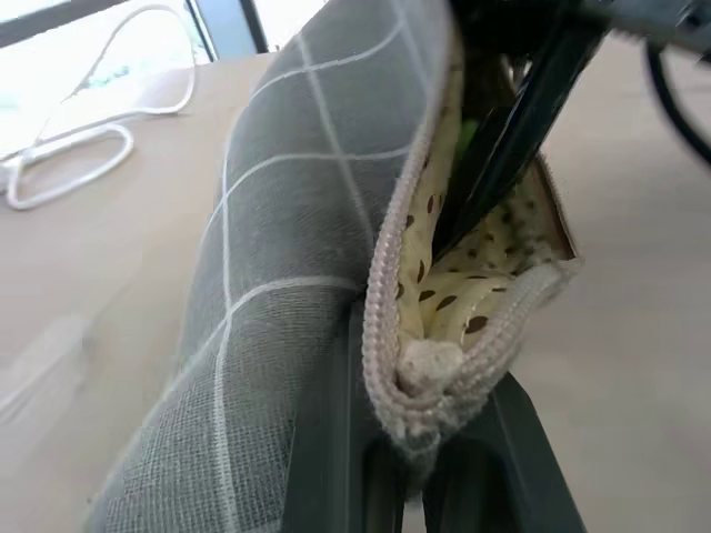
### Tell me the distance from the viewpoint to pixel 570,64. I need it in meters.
I'd estimate 0.101 meters.

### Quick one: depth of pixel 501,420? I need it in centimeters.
It's about 5.9 centimeters away.

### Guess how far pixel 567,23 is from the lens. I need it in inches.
Roughly 3.9 inches.

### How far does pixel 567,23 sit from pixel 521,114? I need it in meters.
The distance is about 0.021 meters.

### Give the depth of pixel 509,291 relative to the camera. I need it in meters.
Its depth is about 0.072 meters.

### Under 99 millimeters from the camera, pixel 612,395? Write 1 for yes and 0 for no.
0

